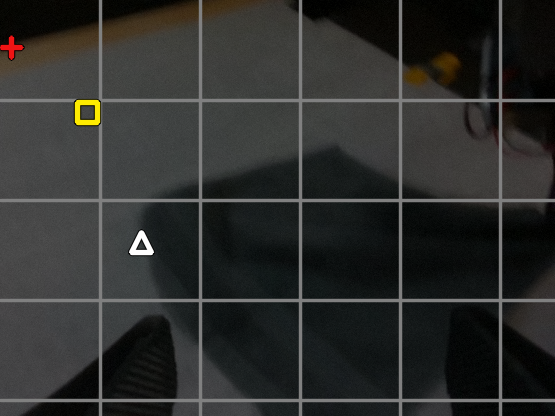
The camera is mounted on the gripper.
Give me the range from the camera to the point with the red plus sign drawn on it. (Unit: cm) 63.3 cm
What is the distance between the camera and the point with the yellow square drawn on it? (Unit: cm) 56.8 cm
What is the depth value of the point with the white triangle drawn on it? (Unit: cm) 45.2 cm
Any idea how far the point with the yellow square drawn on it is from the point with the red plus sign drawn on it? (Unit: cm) 16.0 cm
